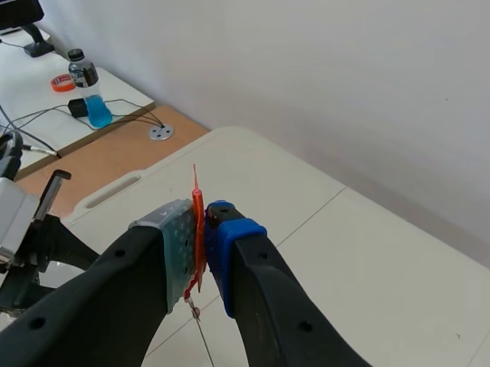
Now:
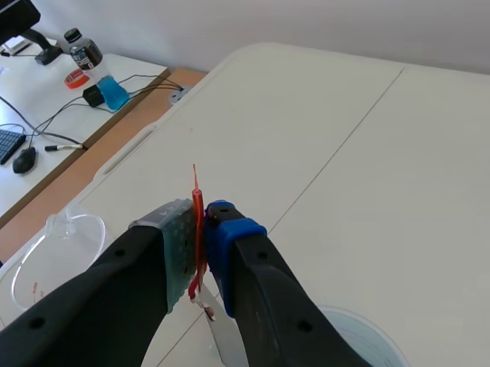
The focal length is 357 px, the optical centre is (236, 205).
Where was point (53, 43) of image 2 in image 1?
[46, 37]
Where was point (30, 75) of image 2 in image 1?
[14, 62]
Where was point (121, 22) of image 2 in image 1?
[122, 48]
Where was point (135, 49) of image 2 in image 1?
[127, 73]
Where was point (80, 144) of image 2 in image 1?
[54, 151]
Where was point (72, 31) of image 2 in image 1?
[76, 51]
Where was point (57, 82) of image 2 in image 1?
[42, 80]
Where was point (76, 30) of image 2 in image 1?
[80, 51]
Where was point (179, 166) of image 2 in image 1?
hidden
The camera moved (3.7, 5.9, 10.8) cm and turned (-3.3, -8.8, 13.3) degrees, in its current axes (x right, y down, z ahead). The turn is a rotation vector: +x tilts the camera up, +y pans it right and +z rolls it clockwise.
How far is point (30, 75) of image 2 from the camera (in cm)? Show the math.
Match in image 1: (14, 62)
Lens distortion: small
Without the rotation = (14, 62) rotated by (3.3, 8.8, -13.3) degrees = (54, 97)
Disparity in x = 54 - 30 = 24 px
Pixels from centre = 54 - 236 = -182 px
Depth = (focal length · move right - pixels from centre · move ahead) / disparity = (357 · 3.7 - (-182) · 10.8) / 24 = (1320.9 - (-1965.6)) / 24 = 3286.5 / 24 = 136.9 cm
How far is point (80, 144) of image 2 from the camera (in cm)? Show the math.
Match in image 1: (54, 151)
Lens distortion: small
Without the rotation = (54, 151) rotated by (3.3, 8.8, -13.3) degrees = (108, 169)
Disparity in x = 108 - 80 = 28 px
Pixels from centre = 108 - 236 = -128 px
Depth = (focal length · move right - pixels from centre · move ahead) / disparity = (357 · 3.7 - (-128) · 10.8) / 28 = (1320.9 - (-1382.4)) / 28 = 2703.3 / 28 = 96.5 cm
